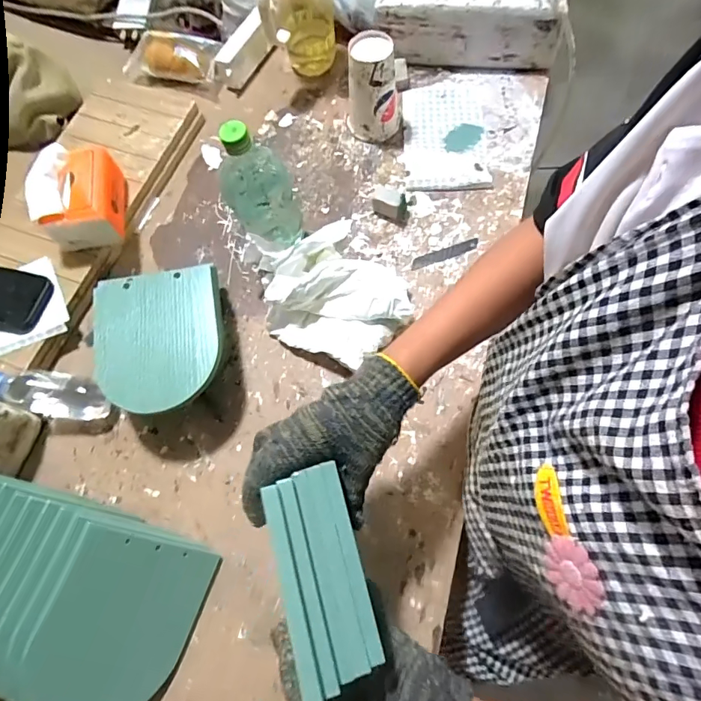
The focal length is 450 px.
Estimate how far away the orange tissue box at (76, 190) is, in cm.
62.8
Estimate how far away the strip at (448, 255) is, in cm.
63.7
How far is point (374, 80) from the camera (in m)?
0.641
